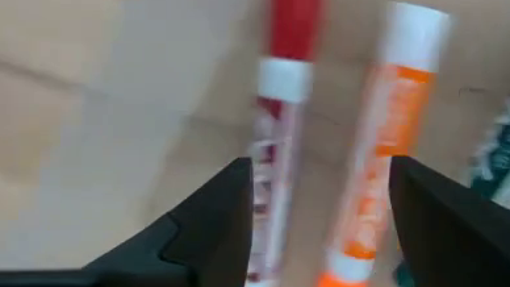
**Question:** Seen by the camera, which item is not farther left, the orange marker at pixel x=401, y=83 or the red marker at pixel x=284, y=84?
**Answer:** the orange marker

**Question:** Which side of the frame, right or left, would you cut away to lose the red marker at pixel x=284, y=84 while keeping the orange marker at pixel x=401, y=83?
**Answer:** left

